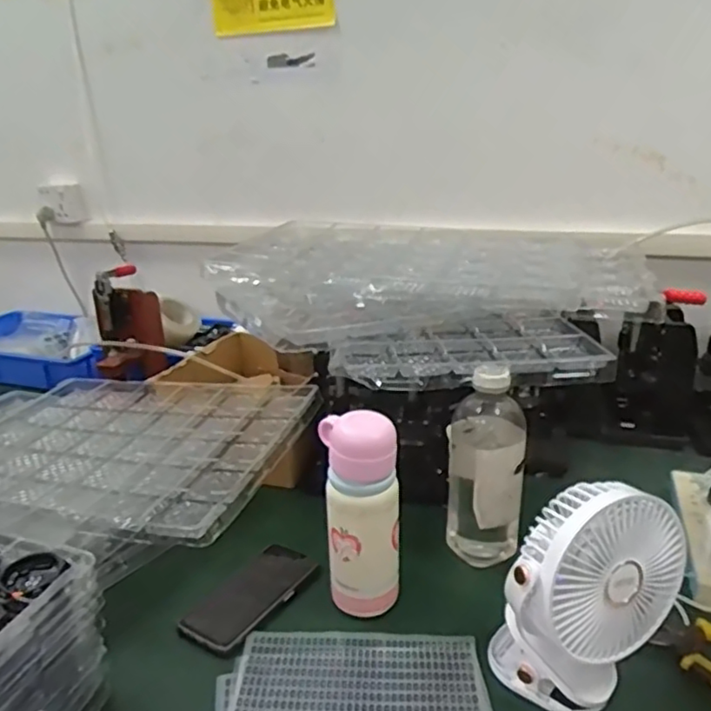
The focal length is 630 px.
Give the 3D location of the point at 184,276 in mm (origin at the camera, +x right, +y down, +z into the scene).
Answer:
(-415, -191, 1520)

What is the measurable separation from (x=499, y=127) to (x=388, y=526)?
95.3cm

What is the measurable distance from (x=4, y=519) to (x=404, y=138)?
1.049m

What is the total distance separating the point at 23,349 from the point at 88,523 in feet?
3.103

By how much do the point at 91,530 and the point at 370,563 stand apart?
289mm

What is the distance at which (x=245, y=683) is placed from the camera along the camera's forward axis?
57.9cm

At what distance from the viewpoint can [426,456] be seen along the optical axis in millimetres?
920

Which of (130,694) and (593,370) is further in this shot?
(593,370)

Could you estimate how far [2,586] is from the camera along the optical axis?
52.1cm

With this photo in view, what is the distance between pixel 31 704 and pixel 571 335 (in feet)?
2.125

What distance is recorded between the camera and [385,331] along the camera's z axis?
73.1 cm

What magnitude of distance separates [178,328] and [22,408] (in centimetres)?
42.7

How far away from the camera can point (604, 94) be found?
121.9 cm

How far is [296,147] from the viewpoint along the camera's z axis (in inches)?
52.98

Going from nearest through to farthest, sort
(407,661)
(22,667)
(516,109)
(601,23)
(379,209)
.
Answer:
(22,667)
(407,661)
(601,23)
(516,109)
(379,209)

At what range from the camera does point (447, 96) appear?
50.47 inches

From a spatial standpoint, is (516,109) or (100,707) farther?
(516,109)

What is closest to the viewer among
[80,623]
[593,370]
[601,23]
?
[80,623]

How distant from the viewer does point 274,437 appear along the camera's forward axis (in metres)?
0.733

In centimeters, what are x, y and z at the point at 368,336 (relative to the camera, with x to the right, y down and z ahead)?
(1.6, -2.2, 72.5)

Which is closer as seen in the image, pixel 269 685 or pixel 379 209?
pixel 269 685

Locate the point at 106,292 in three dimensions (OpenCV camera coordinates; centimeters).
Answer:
(-44.6, -11.3, 111.9)

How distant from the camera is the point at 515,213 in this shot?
1.343 metres
